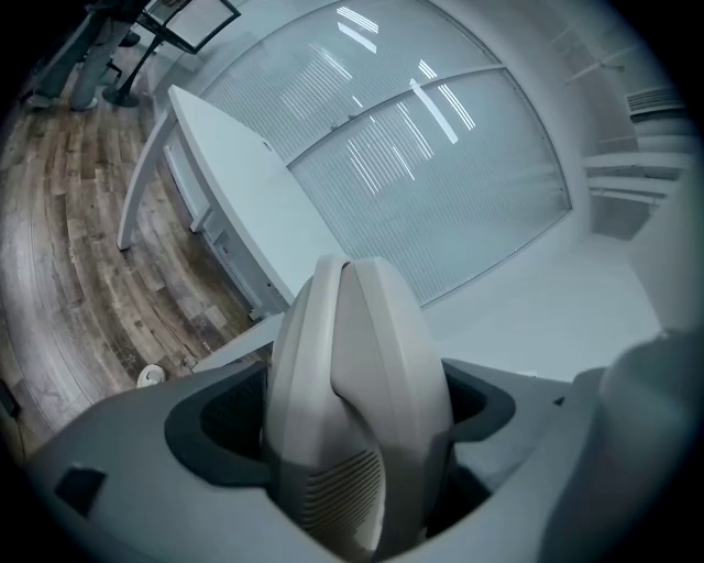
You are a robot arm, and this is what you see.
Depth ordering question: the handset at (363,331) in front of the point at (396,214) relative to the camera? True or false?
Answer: true
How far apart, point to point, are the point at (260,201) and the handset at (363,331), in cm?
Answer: Roughly 42.5cm.
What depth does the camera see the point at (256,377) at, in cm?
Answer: I'd estimate 8.0cm.
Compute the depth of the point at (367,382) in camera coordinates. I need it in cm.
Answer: Close to 6.5cm.
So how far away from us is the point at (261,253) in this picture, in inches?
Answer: It's 11.1in away.
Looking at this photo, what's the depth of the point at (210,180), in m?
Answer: About 0.231m.
